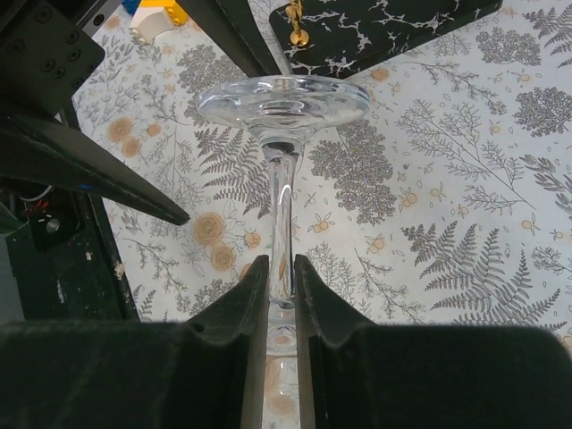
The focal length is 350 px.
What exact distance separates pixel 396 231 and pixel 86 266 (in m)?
0.373

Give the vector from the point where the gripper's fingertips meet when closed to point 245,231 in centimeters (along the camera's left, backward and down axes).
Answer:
(4.5, -24.9, -0.5)

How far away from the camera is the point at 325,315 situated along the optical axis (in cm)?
8.4

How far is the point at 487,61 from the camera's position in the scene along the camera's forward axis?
39.8cm

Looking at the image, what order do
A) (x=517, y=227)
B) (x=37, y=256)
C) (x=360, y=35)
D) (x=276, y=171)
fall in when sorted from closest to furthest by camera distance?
(x=276, y=171), (x=517, y=227), (x=360, y=35), (x=37, y=256)

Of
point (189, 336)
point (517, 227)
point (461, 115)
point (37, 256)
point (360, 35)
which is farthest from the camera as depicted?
point (37, 256)

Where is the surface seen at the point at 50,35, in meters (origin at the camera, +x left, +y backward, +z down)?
(0.089, -0.132, -0.069)

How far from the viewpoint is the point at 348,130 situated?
1.344ft

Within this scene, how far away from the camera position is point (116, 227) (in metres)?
0.440

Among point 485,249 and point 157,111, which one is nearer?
point 485,249

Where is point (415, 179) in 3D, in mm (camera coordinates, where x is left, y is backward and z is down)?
(-137, -373, -42)

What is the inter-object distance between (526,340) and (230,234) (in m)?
0.378

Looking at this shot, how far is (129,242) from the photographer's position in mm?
428

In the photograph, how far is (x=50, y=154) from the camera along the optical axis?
0.393 feet

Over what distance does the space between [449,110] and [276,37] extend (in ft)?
0.821

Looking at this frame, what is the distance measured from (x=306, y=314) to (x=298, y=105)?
2.93 inches

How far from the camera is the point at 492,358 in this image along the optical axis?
0.032 metres

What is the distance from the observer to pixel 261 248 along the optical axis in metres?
0.387

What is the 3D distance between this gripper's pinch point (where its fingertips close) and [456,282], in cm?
24.8

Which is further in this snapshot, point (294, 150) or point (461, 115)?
point (461, 115)

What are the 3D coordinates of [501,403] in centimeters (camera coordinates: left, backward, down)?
(-1.8, -2.9, 1.6)

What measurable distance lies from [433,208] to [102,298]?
389 millimetres

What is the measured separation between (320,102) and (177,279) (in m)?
0.326

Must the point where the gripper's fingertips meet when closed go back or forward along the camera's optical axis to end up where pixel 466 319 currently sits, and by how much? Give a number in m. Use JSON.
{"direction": "forward", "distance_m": 0.170}

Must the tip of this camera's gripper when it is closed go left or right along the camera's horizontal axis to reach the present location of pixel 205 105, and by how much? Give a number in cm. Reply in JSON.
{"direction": "left", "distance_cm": 3.0}

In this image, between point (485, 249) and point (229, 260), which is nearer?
point (485, 249)

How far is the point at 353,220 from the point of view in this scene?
37.4 centimetres
